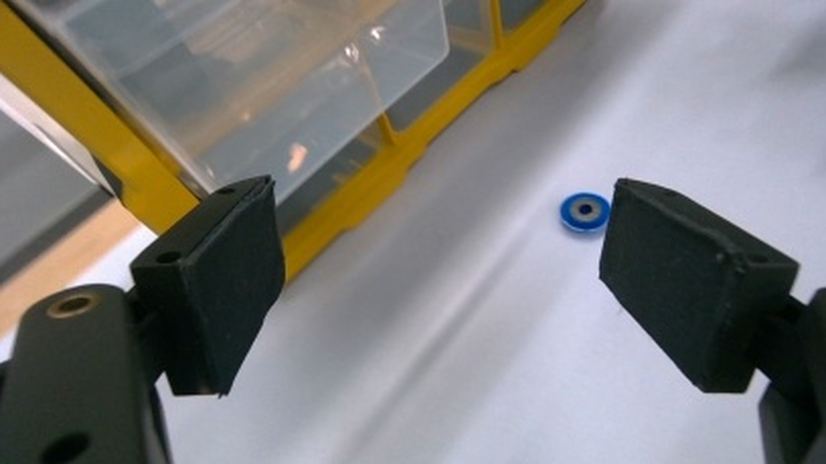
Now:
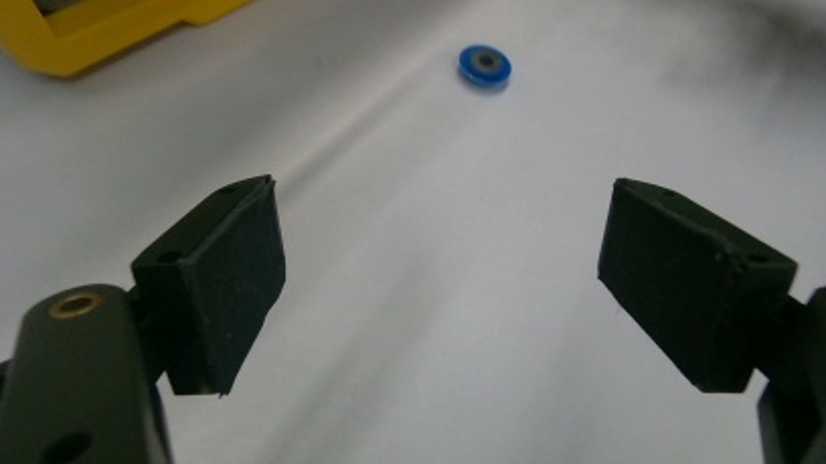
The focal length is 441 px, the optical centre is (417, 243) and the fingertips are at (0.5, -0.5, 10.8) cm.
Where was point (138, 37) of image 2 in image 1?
[315, 252]
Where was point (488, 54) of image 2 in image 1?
[587, 202]
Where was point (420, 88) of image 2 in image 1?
[527, 247]
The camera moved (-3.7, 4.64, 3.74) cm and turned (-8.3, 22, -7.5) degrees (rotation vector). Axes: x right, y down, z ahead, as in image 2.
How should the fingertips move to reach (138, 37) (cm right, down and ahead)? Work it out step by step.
Same point in image 1: (315, 252)
Lens distortion: small
Corrected for the turn = (315, 252) rotated by (8.3, -22, 7.5) degrees = (110, 154)
Shift in y = 154 - 37 = 117 px
Pixels from centre = 154 - 243 = -89 px
Depth = (focal length * move down - pixels from centre * move ahead) / shift = (441 * 4.64 - (-89) * 3.74) / 117 = (2046.24 - (-332.86)) / 117 = 2379.1 / 117 = 20.3 cm
Right of the camera ~ -13.0 cm
Down from the camera ~ -9.6 cm
Offset = (right, down, depth) - fingertips = (-13.0, -9.6, 20.3) - (0.5, -0.5, 10.8) = (-13.5, -9.1, 9.5) cm
If I closed now, would that point be between the fingertips? no
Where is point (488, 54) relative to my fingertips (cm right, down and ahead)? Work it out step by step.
Same point in image 1: (587, 202)
Lens distortion: small
Corrected for the turn = (587, 202) rotated by (8.3, -22, 7.5) degrees = (419, 152)
Shift in y = 152 - 54 = 98 px
Pixels from centre = 152 - 243 = -91 px
Depth = (focal length * move down - pixels from centre * move ahead) / shift = (441 * 4.64 - (-91) * 3.74) / 98 = (2046.24 - (-340.34)) / 98 = 2386.58 / 98 = 24.4 cm
Right of the camera = (x - centre x) * depth / focal length = (488 - 417) * 24.4 / 441 = 3.9 cm
Down from the camera = (y - centre y) * depth / focal length = (54 - 243) * 24.4 / 441 = -10.5 cm
Offset = (right, down, depth) - fingertips = (3.9, -10.5, 24.4) - (0.5, -0.5, 10.8) = (3.4, -10.0, 13.6) cm
If I closed now, would that point be between the fingertips? no
